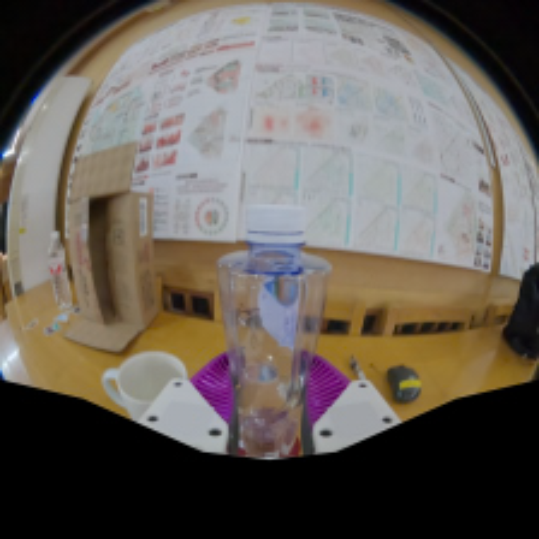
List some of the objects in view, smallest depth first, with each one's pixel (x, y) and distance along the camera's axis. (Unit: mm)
white mug: [133, 386], 168 mm
cardboard box: [111, 244], 362 mm

